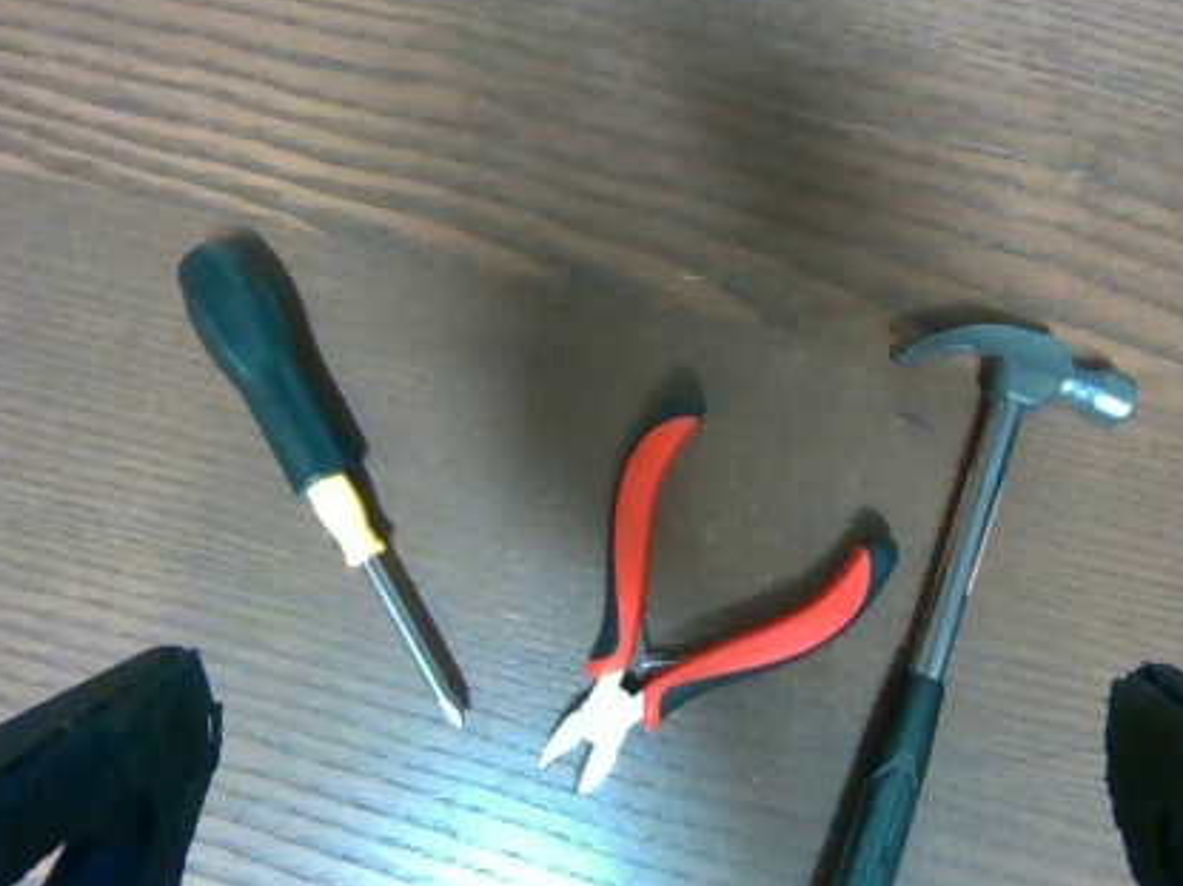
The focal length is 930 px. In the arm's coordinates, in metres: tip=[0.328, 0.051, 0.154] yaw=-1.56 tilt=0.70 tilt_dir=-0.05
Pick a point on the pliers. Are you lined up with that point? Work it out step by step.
Pliers: pixel (634, 693)
Spot straight below the gripper: (631, 646)
Gap right in the picture ≈ 0.001 m
Gap up in the picture ≈ -0.012 m
Picture right, in the arm's axes = (cos(yaw), sin(yaw)) = (cos(-1.56), sin(-1.56)) = (0.011, -1.000)
Picture up, in the arm's axes = (-sin(yaw), cos(yaw)) = (1.000, 0.011)
Move = gap right * picture right + gap up * picture up = 0.001 * (0.011, -1.000) + (-0.012) * (1.000, 0.011) = (-0.012, -0.001) m
Goal = tip + move = (0.328, 0.051) + (-0.012, -0.001) = (0.316, 0.050) m
Length of the move = sqrt((-0.012)^2 + (-0.001)^2) = 0.012 m
Lined up (within 0.02 m)? 0.012 < 0.02, so yes
